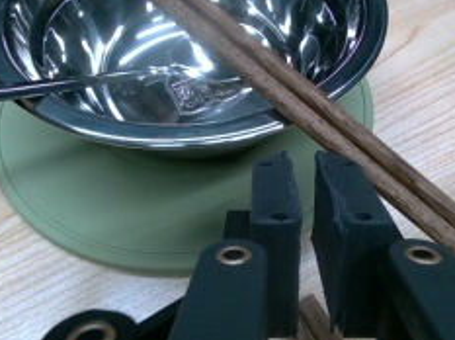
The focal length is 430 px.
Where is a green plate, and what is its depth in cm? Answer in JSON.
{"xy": [129, 206], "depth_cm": 15.3}
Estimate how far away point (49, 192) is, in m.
0.156
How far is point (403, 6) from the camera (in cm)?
23.3
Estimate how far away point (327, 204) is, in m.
0.076
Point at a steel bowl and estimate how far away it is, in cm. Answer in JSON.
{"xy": [69, 24], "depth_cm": 16.7}
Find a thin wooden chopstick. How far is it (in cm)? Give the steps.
Position in the image: (297, 100)
Edges: (281, 113), (307, 81)
Span in pixels = sqrt((307 - 281)^2 + (113 - 81)^2) = 41 px
Real span: about 1.0 cm
Depth = focal length * real span / span in pixels = 430 * 1.0 / 41 = 10.5 cm
